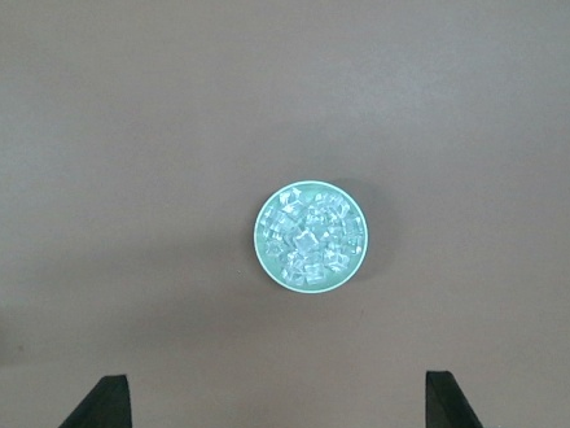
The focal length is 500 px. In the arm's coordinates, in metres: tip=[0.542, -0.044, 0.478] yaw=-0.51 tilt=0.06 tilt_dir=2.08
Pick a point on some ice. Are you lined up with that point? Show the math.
Ice: pixel (308, 236)
Going straight down, the gripper lands at: (317, 217)
Error right in the picture ≈ -0.011 m
Error up in the picture ≈ -0.022 m
Picture right, in the arm's axes = (cos(yaw), sin(yaw)) = (cos(-0.51), sin(-0.51)) = (0.873, -0.488)
Picture up, in the arm's axes = (-sin(yaw), cos(yaw)) = (0.488, 0.873)
Move = error right * picture right + error up * picture up = -0.011 * (0.873, -0.488) + (-0.022) * (0.488, 0.873) = (-0.020, -0.014) m
Goal = tip + move = (0.542, -0.044) + (-0.020, -0.014) = (0.522, -0.058) m
Length of the move = sqrt((-0.020)^2 + (-0.014)^2) = 0.024 m
Lined up (within 0.02 m)? 0.024 >= 0.02, so no
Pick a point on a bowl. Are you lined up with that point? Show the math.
Bowl: pixel (263, 256)
Going straight down, the gripper lands at: (317, 217)
Error right in the picture ≈ -0.066 m
Error up in the picture ≈ -0.044 m
Picture right, in the arm's axes = (cos(yaw), sin(yaw)) = (cos(-0.51), sin(-0.51)) = (0.873, -0.488)
Picture up, in the arm's axes = (-sin(yaw), cos(yaw)) = (0.488, 0.873)
Move = error right * picture right + error up * picture up = -0.066 * (0.873, -0.488) + (-0.044) * (0.488, 0.873) = (-0.079, -0.006) m
Goal = tip + move = (0.542, -0.044) + (-0.079, -0.006) = (0.463, -0.050) m
Length of the move = sqrt((-0.079)^2 + (-0.006)^2) = 0.079 m
Lined up (within 0.02 m)? 0.079 >= 0.02, so no
